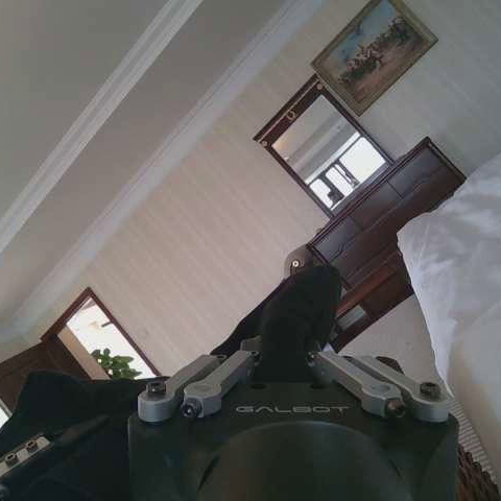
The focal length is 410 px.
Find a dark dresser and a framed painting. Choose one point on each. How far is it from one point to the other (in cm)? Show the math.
Dark dresser: at (357, 242), depth ≈ 302.2 cm
Framed painting: at (382, 42), depth ≈ 322.0 cm
Offset in the image plane ≈ 161.7 cm
Depth offset = 322.0 − 302.2 = 19.8 cm
Distance = √(offset in the image plane² + depth offset²) = √(161.7² + 19.8²) = 162.9 cm
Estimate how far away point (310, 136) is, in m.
3.440
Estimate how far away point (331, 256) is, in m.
3.084
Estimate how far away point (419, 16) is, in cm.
313.1
